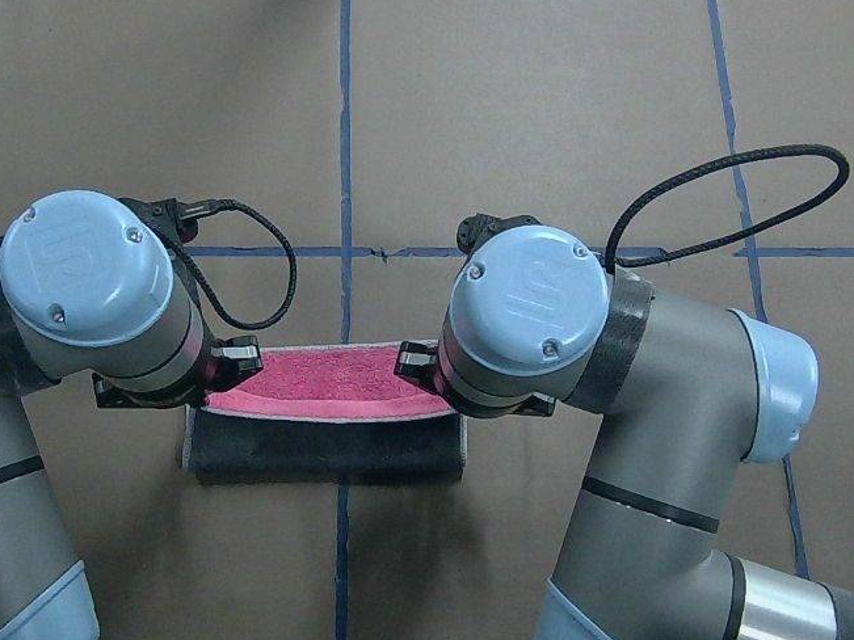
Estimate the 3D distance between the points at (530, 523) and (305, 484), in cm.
20.1
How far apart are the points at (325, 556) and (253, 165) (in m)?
0.401
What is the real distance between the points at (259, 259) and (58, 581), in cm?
47.3
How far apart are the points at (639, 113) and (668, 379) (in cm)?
56.5
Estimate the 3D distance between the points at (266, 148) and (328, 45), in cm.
14.3
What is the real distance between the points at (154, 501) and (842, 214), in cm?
72.3
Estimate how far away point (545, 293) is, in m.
0.461
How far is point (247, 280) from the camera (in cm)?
89.0
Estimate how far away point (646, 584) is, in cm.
47.1
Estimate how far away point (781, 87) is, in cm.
97.3
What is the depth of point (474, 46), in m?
0.983
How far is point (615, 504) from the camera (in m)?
0.483
